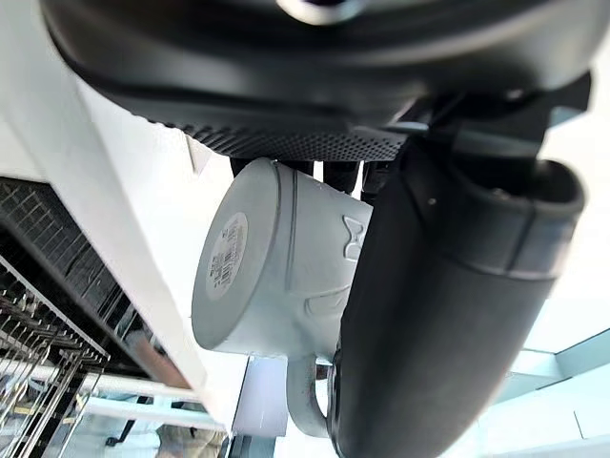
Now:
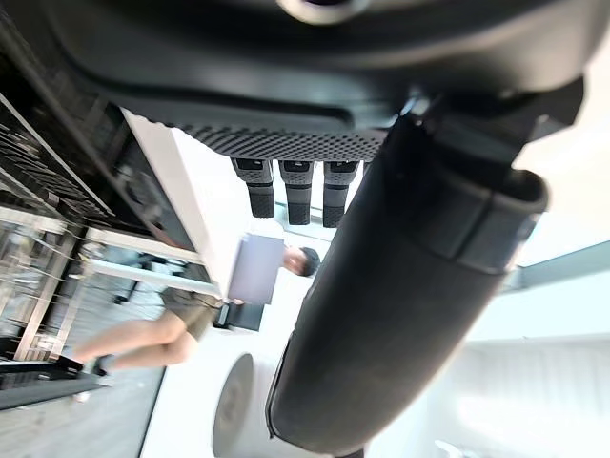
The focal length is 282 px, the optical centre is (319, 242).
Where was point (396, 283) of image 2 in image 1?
on the gripper
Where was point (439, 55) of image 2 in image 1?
on the gripper
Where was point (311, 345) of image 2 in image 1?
on the gripper
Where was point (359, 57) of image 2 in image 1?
on the gripper
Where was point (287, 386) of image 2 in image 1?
on the gripper
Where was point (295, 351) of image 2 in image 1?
on the gripper
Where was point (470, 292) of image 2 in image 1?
on the gripper
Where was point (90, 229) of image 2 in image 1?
[82, 377]
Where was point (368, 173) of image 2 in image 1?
on the gripper
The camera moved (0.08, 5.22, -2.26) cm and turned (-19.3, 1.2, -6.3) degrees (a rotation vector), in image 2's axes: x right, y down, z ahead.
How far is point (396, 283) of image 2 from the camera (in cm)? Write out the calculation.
Match in image 1: it moves with the camera, so can't triangulate
Estimated depth ≈ 5.3 cm
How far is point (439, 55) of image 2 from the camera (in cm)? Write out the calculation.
Match in image 1: it moves with the camera, so can't triangulate
Estimated depth ≈ 3.9 cm
